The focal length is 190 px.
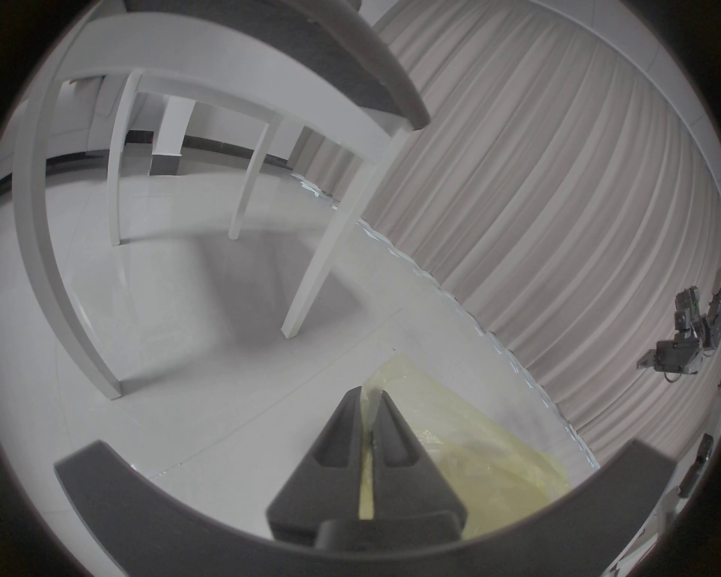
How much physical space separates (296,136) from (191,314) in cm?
200.9

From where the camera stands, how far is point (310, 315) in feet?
1.555

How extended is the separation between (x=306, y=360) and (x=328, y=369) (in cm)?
4.8

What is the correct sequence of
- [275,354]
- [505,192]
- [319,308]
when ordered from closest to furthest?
[275,354], [319,308], [505,192]

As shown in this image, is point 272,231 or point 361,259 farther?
point 361,259

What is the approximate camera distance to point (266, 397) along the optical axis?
0.277 meters

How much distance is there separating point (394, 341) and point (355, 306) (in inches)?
6.32

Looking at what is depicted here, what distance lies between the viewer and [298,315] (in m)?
0.352

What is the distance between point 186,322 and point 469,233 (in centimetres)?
134.7

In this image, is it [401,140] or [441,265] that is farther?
[441,265]

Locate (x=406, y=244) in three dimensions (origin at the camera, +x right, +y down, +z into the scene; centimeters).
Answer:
(31.0, -31.1, 129.9)

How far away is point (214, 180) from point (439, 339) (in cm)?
128.3

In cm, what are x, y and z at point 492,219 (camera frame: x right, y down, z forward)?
(77.6, -41.7, 97.1)

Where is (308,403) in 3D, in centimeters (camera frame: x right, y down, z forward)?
(-9.2, 20.0, 30.9)

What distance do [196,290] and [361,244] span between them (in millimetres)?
862

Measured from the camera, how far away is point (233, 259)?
0.462 metres

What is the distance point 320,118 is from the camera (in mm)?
129

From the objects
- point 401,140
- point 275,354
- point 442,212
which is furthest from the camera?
point 442,212

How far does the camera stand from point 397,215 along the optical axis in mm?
1311

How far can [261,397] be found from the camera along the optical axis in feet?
0.890

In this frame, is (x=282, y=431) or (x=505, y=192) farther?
(x=505, y=192)

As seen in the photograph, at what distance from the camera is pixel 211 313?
1.060ft

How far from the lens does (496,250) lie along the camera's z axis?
1.021 metres
